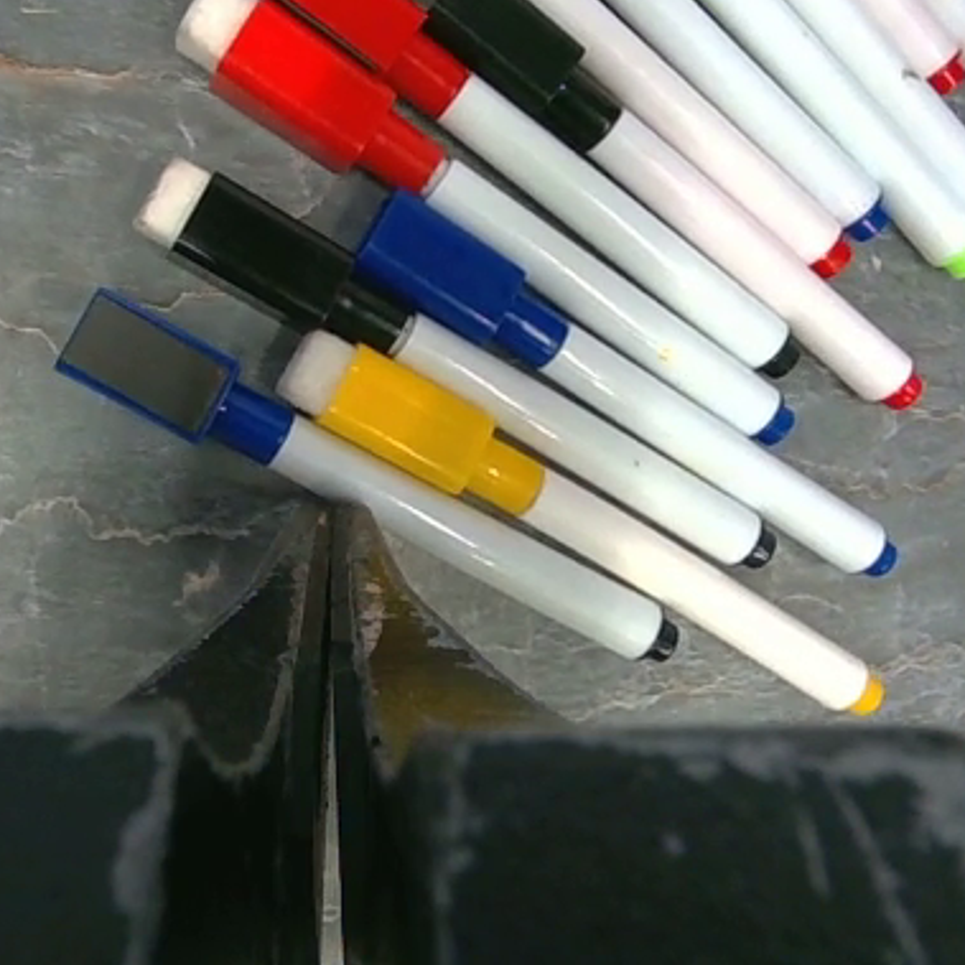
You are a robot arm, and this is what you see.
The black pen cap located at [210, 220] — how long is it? about 1.6 in
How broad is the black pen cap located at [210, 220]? about 0.5 in
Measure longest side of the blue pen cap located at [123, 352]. about 1.3 in
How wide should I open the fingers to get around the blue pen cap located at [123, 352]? about 0.5 in
